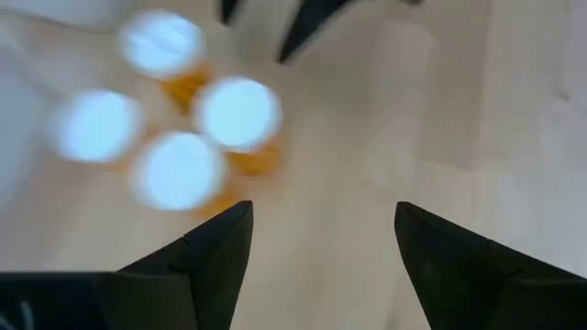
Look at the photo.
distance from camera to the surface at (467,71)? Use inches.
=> 10.1 in.
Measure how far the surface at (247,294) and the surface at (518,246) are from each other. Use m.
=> 0.195 m.
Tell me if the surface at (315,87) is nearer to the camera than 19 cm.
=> No.
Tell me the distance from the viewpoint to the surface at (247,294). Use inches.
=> 7.9 in.
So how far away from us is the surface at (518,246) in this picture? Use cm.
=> 21.0 cm.
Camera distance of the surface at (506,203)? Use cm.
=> 21.9 cm.
